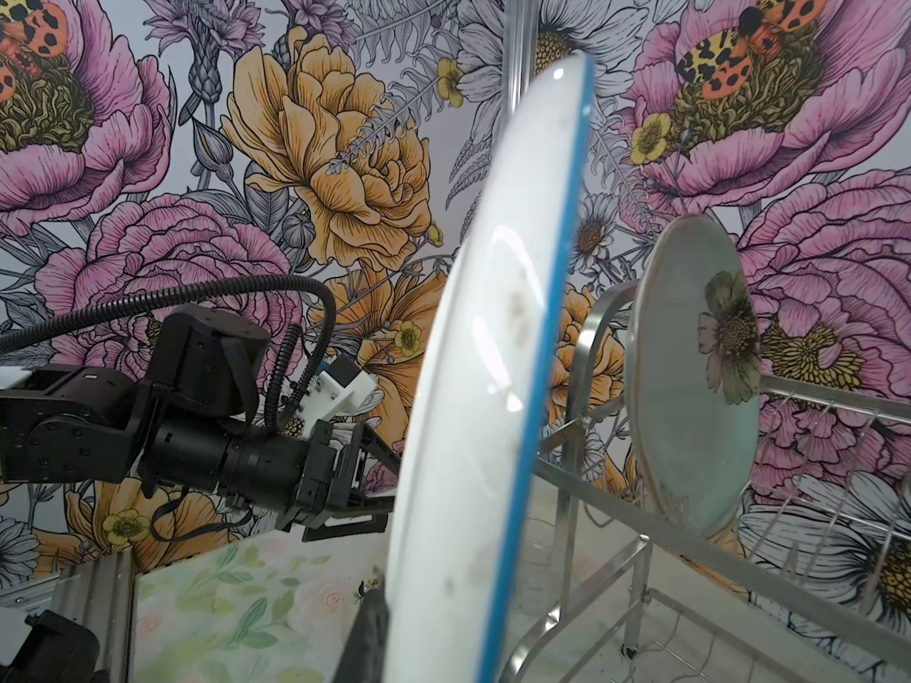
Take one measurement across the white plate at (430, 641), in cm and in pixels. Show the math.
True span ≈ 2.1 cm
Edges: (419, 379), (546, 403)
Apparent span = √((546 - 419)² + (403 - 379)²) = 129 px
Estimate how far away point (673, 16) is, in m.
0.561
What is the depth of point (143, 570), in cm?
69.1
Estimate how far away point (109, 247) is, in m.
0.567
